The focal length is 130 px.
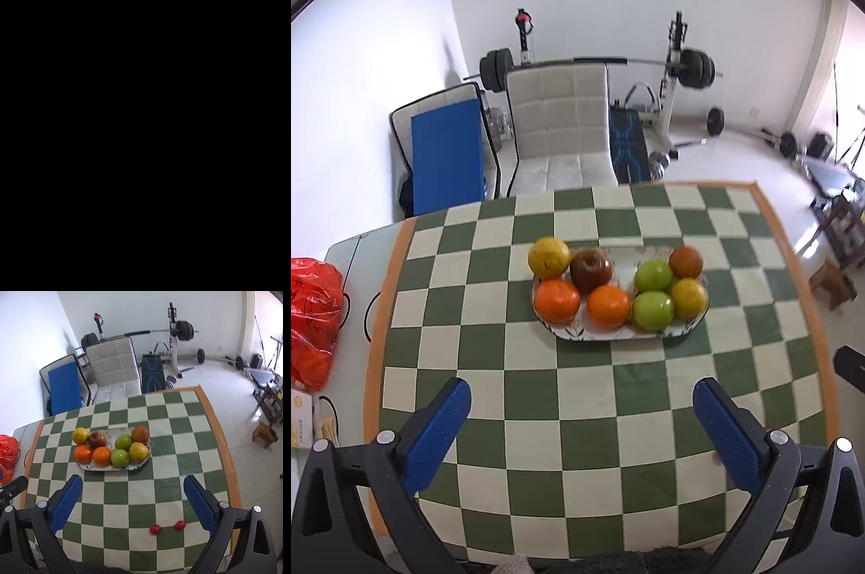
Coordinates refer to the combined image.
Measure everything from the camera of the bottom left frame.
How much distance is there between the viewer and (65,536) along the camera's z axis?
0.963 feet

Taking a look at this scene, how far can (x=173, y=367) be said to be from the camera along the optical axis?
6.324 feet

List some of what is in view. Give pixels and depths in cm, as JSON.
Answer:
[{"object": "red apple", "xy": [97, 439], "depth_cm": 41.8}, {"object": "oval patterned plate", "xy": [94, 468], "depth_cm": 40.8}, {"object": "reddish fruit", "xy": [139, 433], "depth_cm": 40.4}]

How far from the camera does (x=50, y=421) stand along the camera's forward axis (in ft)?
1.945

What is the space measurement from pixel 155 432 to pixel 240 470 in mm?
1088

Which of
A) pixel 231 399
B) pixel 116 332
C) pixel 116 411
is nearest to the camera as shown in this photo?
pixel 116 411

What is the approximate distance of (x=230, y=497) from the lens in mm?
314

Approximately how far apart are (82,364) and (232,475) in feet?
7.033

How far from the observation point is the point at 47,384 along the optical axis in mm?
1009

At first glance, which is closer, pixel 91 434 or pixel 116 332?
pixel 91 434

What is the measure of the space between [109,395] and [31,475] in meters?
0.853

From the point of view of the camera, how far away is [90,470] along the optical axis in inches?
15.64

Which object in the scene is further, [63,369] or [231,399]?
[231,399]

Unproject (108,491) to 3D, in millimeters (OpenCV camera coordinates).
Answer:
(-103, 184, 378)

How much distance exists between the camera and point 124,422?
519 mm

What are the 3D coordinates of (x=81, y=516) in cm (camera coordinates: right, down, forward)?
(-19.0, 26.8, 33.7)

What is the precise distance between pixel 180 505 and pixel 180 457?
152mm

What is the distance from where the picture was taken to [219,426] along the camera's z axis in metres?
0.454
